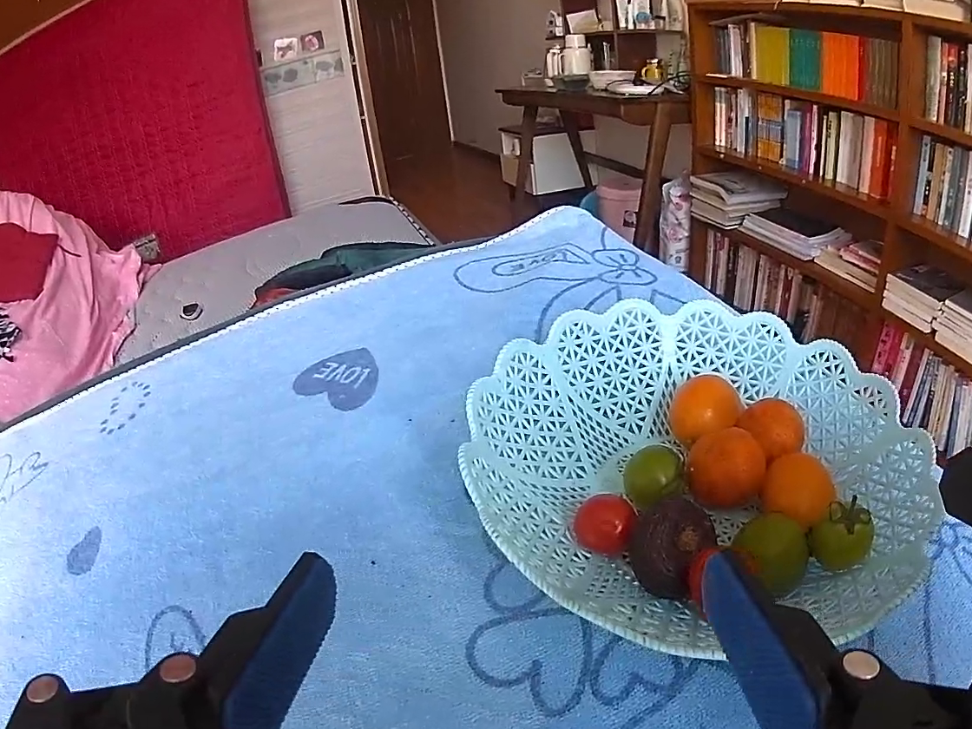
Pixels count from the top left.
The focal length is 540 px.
To grasp the small red tomato at <603, 522>, what opening width is needed in mm? 25mm
So how far is the small red tomato at <603, 522> from the dark brown wrinkled fruit at <676, 529> in mm? 31mm
Camera-to-mint lattice basket at <565, 408> range in mm? 280mm
